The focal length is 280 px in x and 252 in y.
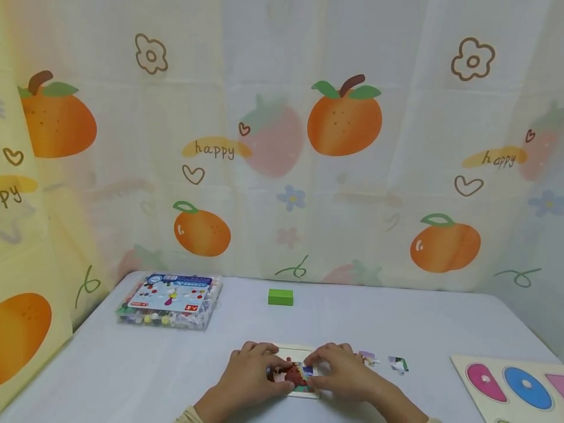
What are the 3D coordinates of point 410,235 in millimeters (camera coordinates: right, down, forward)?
(313, 65, 715)

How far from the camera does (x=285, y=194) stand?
2.162ft

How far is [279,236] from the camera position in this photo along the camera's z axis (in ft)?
2.340

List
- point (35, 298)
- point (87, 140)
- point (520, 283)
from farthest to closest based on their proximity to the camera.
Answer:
point (520, 283), point (87, 140), point (35, 298)

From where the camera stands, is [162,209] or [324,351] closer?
[324,351]

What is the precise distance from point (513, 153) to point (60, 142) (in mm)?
939

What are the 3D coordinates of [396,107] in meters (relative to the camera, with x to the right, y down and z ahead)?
(0.228, -0.230, 0.585)

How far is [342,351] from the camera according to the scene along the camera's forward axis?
523 mm

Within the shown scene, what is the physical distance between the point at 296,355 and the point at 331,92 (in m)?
0.581

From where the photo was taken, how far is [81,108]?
538mm

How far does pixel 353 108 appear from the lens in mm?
580

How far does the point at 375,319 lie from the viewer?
677 millimetres

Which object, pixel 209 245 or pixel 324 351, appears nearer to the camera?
pixel 324 351

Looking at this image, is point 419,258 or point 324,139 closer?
point 324,139

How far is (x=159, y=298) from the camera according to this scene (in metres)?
0.650

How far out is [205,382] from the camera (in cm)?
52.0

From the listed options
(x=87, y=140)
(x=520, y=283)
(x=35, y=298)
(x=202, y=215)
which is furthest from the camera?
(x=520, y=283)

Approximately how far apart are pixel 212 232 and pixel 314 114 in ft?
1.303

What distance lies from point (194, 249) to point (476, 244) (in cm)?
71.0

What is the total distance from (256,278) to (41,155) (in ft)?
1.930

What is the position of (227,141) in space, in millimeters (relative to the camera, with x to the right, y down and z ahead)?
(-118, -167, 604)

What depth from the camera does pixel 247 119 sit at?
58.2 cm

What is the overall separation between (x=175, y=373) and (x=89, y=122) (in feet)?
1.892
